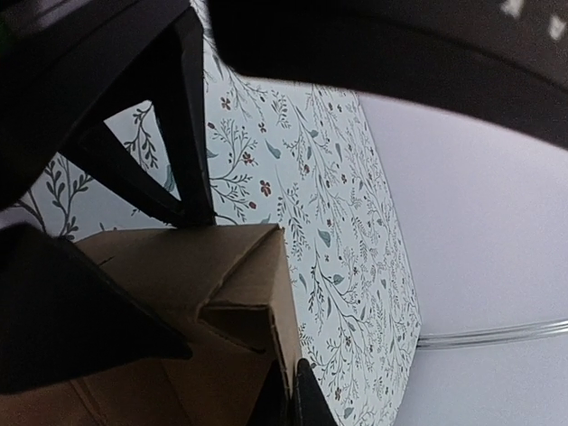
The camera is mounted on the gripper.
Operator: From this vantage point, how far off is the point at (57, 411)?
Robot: 10.5 cm
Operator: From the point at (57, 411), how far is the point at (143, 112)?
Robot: 20.3 cm
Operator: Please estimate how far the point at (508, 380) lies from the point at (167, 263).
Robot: 79.4 cm
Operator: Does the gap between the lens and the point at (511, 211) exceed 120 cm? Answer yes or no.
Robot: no
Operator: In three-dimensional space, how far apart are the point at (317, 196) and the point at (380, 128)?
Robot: 34.0 cm
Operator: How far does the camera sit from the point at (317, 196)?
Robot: 39.4 cm
